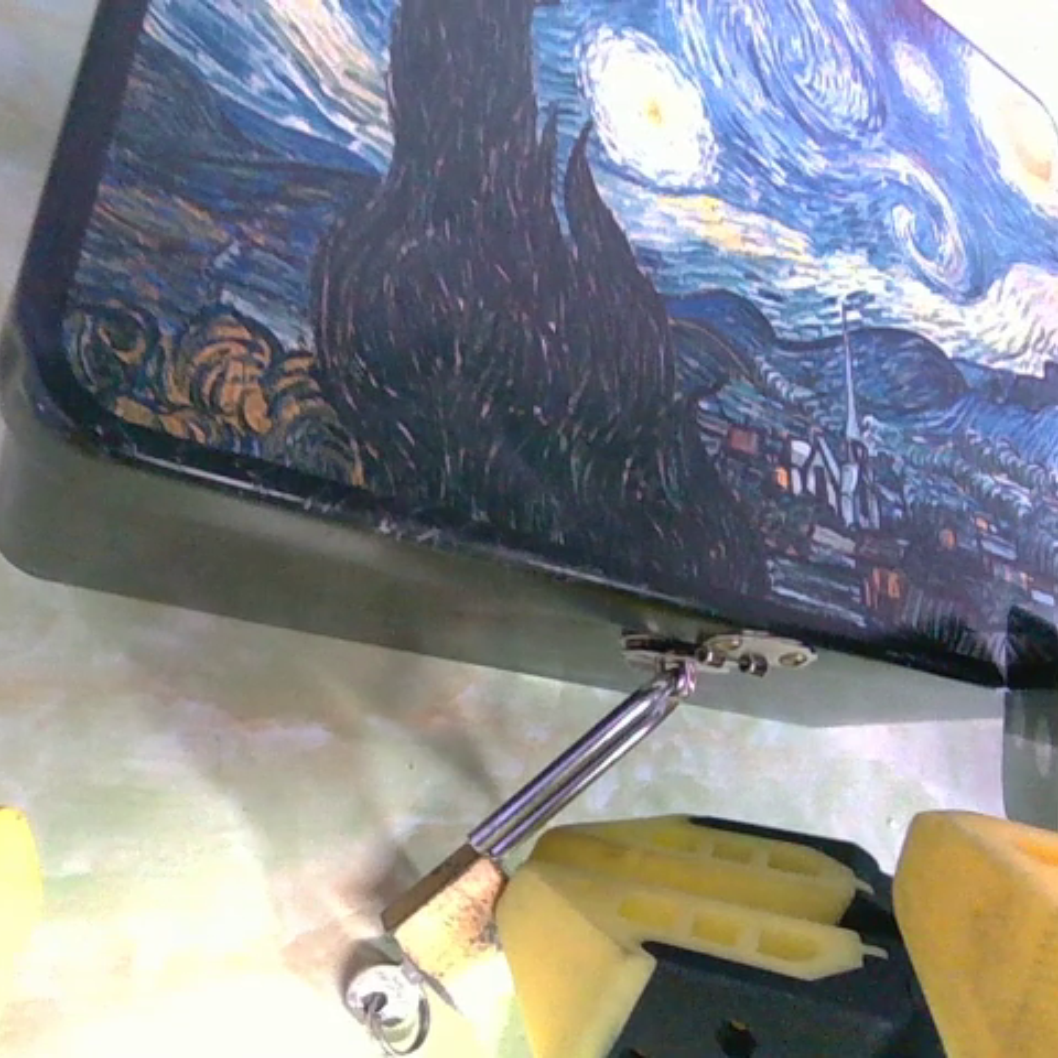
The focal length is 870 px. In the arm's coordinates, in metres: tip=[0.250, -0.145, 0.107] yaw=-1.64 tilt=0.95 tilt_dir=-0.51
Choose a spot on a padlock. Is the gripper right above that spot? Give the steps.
Padlock: at (459, 909)
Spot straight below the gripper: (222, 800)
Offset right in the image ≈ 0.045 m
Offset up in the image ≈ -0.020 m
Image right, in the arm's axes = (cos(yaw), sin(yaw)) = (cos(-1.64), sin(-1.64)) = (-0.069, -0.998)
Image up, in the arm's axes = (-sin(yaw), cos(yaw)) = (0.998, -0.069)
Move = offset right × image right + offset up × image up = 0.045 × (-0.069, -0.998) + (-0.020) × (0.998, -0.069) = (-0.023, -0.044) m
New position = tip + move = (0.250, -0.145) + (-0.023, -0.044) = (0.227, -0.189) m
Length of the move = √((-0.023)² + (-0.044)²) = 0.050 m
Lined up (within 0.02 m)? 0.050 ≥ 0.02, so no
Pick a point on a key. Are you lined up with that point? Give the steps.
Key: at (393, 1008)
Spot straight below the gripper: (222, 800)
Offset right in the image ≈ 0.041 m
Offset up in the image ≈ -0.041 m
Image right, in the arm's axes = (cos(yaw), sin(yaw)) = (cos(-1.64), sin(-1.64)) = (-0.069, -0.998)
Image up, in the arm's axes = (-sin(yaw), cos(yaw)) = (0.998, -0.069)
Move = offset right × image right + offset up × image up = 0.041 × (-0.069, -0.998) + (-0.041) × (0.998, -0.069) = (-0.044, -0.038) m
New position = tip + move = (0.250, -0.145) + (-0.044, -0.038) = (0.206, -0.183) m
Length of the move = √((-0.044)² + (-0.038)²) = 0.058 m
Lined up (within 0.02 m)? 0.058 ≥ 0.02, so no
